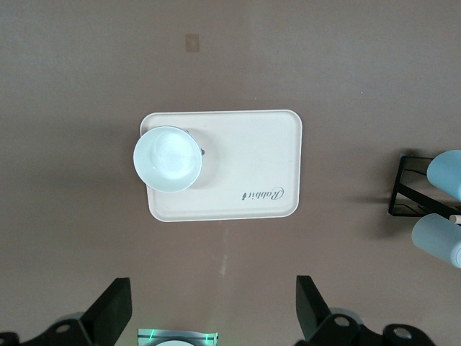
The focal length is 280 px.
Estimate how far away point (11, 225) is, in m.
0.573
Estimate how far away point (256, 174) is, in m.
0.564
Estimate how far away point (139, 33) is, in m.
0.483
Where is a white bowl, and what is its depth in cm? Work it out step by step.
Position in the image: (167, 156)
Opposite edges: (133, 159), (201, 159)
Size in pixels = 201 - 133 = 68 px
Real size ≈ 11.8 cm
Distance from the camera = focal length · real size / size in pixels = 280 · 11.8 / 68 = 48.6 cm
